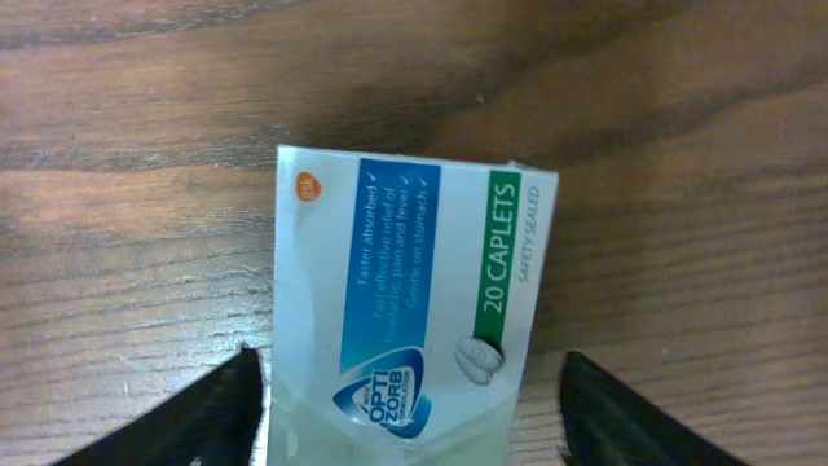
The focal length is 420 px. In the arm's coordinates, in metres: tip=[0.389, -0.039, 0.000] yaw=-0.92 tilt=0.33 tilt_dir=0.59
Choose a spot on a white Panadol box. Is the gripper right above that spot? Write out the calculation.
White Panadol box: pixel (412, 234)
Spot straight below the gripper: (409, 385)
Gap right in the image ≈ 0.000 m
Gap up in the image ≈ 0.036 m
Image right, in the arm's axes = (cos(yaw), sin(yaw)) = (cos(-0.92), sin(-0.92)) = (0.606, -0.796)
Image up, in the arm's axes = (-sin(yaw), cos(yaw)) = (0.796, 0.606)
Move = gap right * image right + gap up * image up = 0.000 * (0.606, -0.796) + 0.036 * (0.796, 0.606) = (0.029, 0.022) m
Target = tip + move = (0.389, -0.039) + (0.029, 0.022) = (0.418, -0.017) m
Length of the move = sqrt(0.029^2 + 0.022^2) = 0.036 m
Lined up (within 0.02 m)? 0.036 >= 0.02, so no
